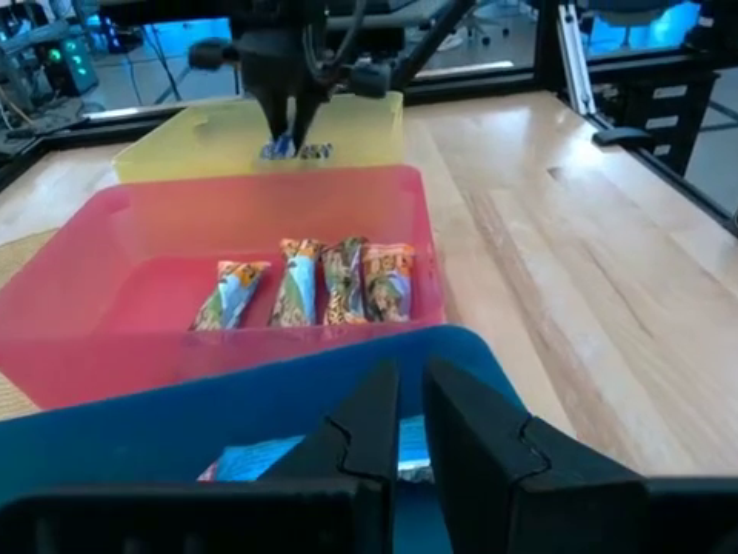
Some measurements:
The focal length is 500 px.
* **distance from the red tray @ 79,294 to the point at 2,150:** 17.9 in
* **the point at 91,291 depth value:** 13.5 in
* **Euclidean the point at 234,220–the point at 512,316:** 8.9 in
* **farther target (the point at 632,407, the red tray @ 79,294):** the red tray @ 79,294
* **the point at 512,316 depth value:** 13.0 in
